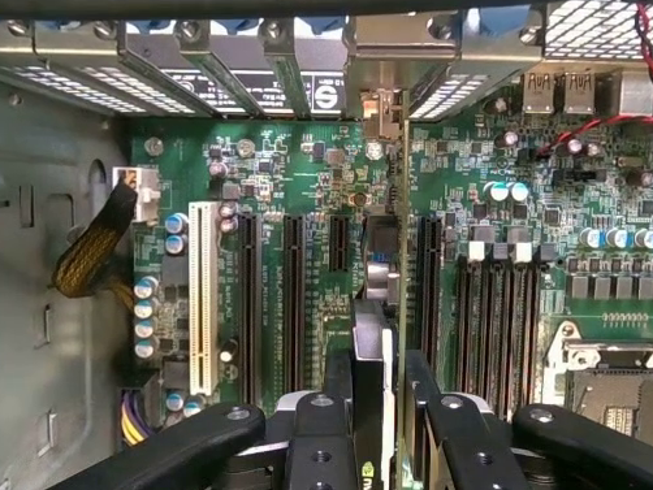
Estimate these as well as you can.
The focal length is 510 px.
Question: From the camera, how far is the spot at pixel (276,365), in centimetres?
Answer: 24.1 cm.

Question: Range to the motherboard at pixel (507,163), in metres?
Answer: 0.232 m.

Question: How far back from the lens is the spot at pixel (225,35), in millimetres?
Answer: 122 mm.

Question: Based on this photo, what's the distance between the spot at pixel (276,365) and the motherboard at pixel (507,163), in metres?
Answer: 0.142 m.

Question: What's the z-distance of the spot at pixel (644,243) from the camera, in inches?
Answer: 9.0 in.

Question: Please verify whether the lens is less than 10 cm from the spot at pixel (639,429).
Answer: Nope.

